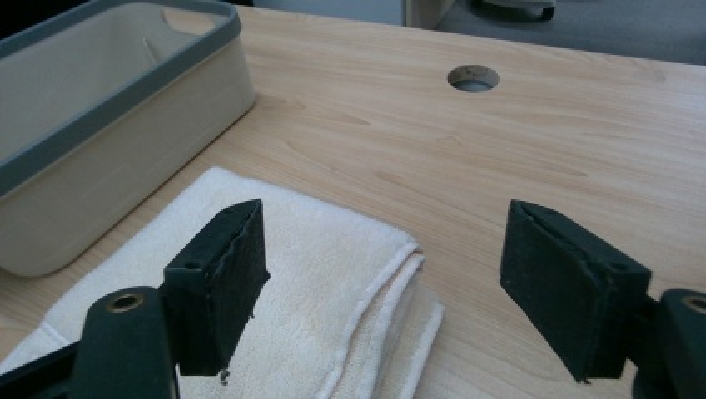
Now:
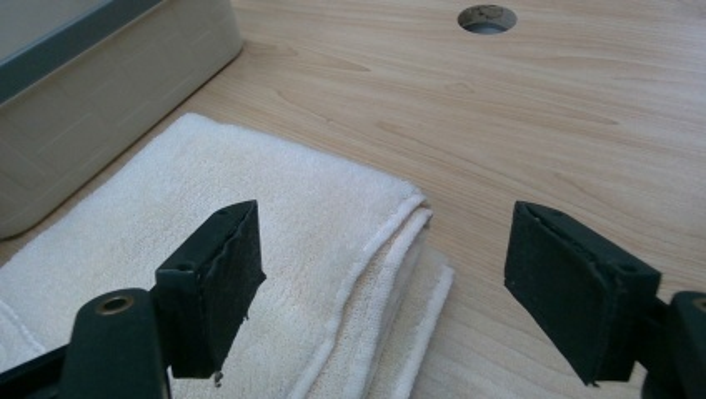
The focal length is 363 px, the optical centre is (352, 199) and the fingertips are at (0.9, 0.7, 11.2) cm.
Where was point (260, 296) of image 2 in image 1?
[279, 329]
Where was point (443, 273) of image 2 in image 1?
[435, 309]
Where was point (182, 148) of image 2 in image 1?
[211, 200]
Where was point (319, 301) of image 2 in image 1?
[330, 333]
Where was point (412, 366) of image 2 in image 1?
[408, 390]
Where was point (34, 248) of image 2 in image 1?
[84, 287]
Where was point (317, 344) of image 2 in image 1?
[328, 371]
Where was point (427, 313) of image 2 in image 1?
[420, 344]
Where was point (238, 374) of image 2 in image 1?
[262, 397]
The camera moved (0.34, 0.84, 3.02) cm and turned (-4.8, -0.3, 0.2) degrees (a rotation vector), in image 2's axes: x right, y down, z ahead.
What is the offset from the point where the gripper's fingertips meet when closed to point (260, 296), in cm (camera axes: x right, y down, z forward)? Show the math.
Same point in image 1: (279, 329)
Lens distortion: small
Corrected for the turn = (279, 329) rotated by (4.8, 0.3, -0.2) degrees = (283, 296)
Disparity in x = 283 - 260 = 23 px
Pixels from centre = 283 - 352 = -69 px
Depth = (focal length * move right - pixels from centre * move ahead) / disparity = (363 * 0.34 - (-69) * 3.02) / 23 = (123.42 - (-208.38)) / 23 = 331.8 / 23 = 14.4 cm
Right of the camera = (x - centre x) * depth / focal length = (260 - 352) * 14.4 / 363 = -3.6 cm
Down from the camera = (y - centre y) * depth / focal length = (296 - 199) * 14.4 / 363 = 3.8 cm
From the fingertips = (right, down, depth) - fingertips = (-3.6, 3.8, 14.4) - (0.9, 0.7, 11.2) = (-4.5, 3.1, 3.2) cm
If I closed now, would that point be between the fingertips? no
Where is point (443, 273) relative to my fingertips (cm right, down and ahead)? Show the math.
Same point in image 1: (435, 309)
Lens distortion: small
Corrected for the turn = (435, 309) rotated by (4.8, 0.3, -0.2) degrees = (436, 276)
Disparity in x = 436 - 443 = -7 px, too small to triangulate
Depth: about 16.2 cm
Right of the camera = (x - centre x) * depth / focal length = (443 - 352) * 16.2 / 363 = 4.1 cm
Down from the camera = (y - centre y) * depth / focal length = (273 - 199) * 16.2 / 363 = 3.3 cm
From the fingertips = (right, down, depth) - fingertips = (4.1, 3.3, 16.2) - (0.9, 0.7, 11.2) = (3.2, 2.6, 5.0) cm
If I closed now, would that point be between the fingertips? no
